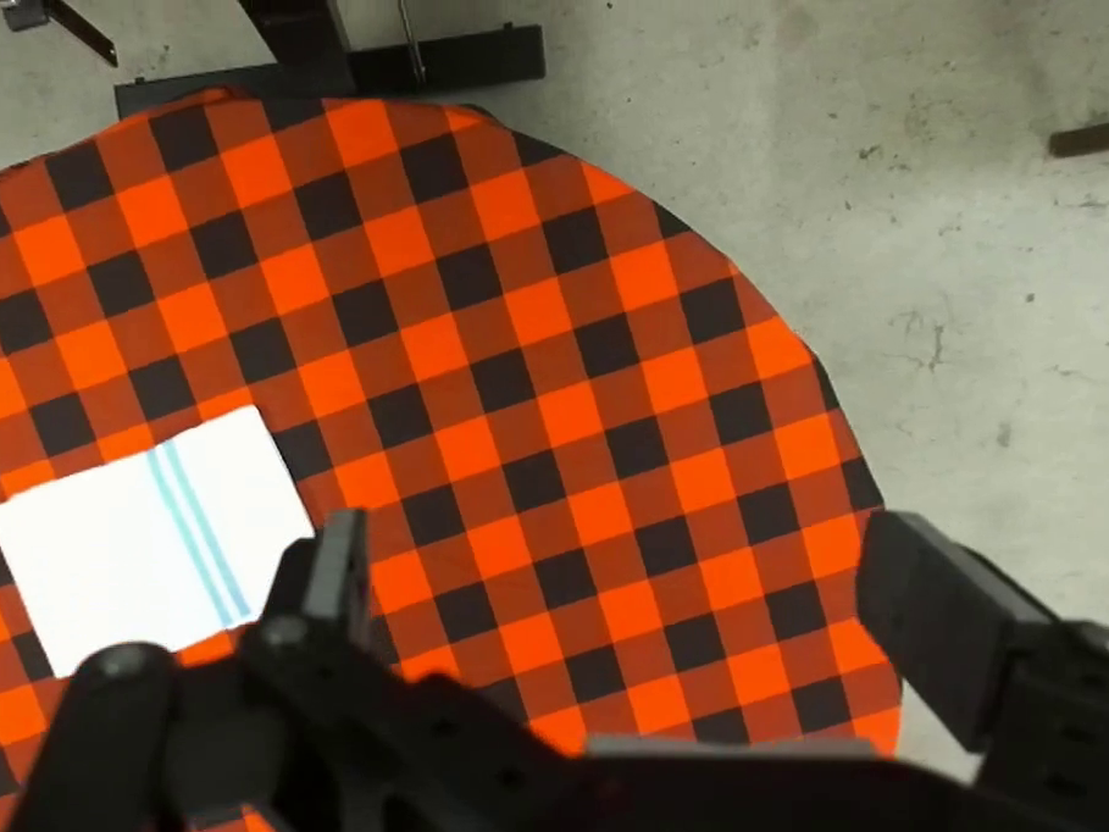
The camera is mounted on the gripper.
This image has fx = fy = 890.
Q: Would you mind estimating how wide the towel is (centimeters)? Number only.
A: 15.2
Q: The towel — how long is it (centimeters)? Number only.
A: 23.0
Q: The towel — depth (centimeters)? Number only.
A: 69.2
